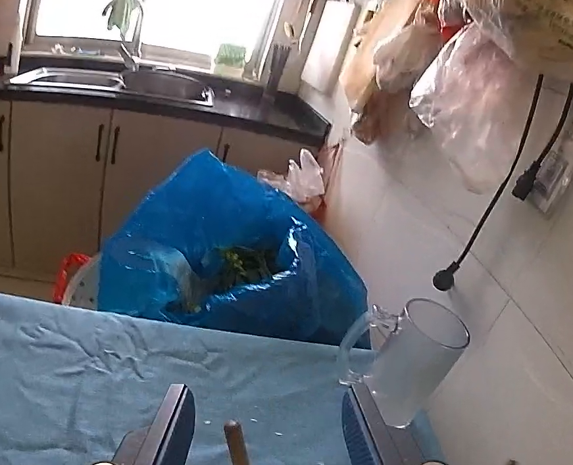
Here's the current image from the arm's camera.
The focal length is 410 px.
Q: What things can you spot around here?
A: Sink, faucet, cabinets, plastic bags, mug, cables, covered table
Q: Depth reading at the blue cloth at x=10, y=376 (centimetres)? Format: JSON
A: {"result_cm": 32}
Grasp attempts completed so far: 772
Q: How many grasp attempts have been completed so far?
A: 772 grasp attempts
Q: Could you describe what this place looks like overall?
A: This is a kitchen with a window and a sink along the back counter, above pale cabinets. In front is a covered table with a clear mug on it, and behind that sits a big open plastic bag with greenery inside. More plastic bags and some black cables hang along the tiled wall on the right.
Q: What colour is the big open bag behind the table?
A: Bright blue
